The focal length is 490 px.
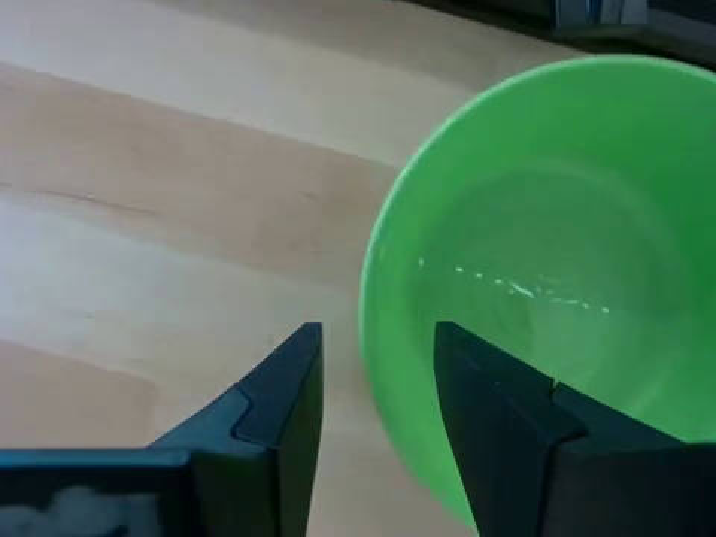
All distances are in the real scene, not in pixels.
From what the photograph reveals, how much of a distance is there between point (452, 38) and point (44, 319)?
16.2 cm

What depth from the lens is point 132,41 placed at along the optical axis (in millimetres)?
156

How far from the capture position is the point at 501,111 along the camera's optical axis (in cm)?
12.2

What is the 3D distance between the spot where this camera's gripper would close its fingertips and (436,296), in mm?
51

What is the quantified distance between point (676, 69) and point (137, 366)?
0.169m

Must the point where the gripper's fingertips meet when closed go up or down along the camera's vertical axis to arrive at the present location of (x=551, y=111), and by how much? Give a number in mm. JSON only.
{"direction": "up", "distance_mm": 59}

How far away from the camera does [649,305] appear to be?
6.21 inches

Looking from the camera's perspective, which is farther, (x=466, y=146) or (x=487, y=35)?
(x=487, y=35)

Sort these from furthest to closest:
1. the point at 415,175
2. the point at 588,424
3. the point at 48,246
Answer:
1. the point at 48,246
2. the point at 415,175
3. the point at 588,424

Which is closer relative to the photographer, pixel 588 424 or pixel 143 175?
pixel 588 424

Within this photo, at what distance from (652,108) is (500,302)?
0.222ft

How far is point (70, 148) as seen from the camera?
156 millimetres

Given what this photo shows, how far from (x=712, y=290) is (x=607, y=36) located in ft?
0.272

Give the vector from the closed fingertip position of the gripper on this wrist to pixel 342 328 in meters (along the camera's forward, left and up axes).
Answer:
(0.048, 0.012, -0.001)

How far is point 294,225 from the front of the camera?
157 millimetres

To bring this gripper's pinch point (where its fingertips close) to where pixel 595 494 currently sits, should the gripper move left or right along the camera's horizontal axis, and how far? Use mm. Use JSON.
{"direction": "right", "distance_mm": 19}

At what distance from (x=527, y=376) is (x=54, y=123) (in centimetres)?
16.2

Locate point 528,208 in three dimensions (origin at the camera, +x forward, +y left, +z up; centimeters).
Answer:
(15.6, -5.4, 1.9)

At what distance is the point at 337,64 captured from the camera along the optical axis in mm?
158

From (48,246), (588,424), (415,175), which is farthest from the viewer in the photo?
(48,246)

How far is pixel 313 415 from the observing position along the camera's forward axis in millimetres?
88

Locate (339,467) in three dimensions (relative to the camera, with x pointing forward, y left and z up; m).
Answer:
(0.157, 0.006, -0.064)

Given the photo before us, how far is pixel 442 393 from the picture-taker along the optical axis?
101 millimetres

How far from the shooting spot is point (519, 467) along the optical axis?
6.9 centimetres

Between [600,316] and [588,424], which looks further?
[600,316]

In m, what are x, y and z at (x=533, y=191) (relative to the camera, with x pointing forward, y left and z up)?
(0.155, -0.055, 0.024)

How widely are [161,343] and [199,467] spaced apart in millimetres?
131
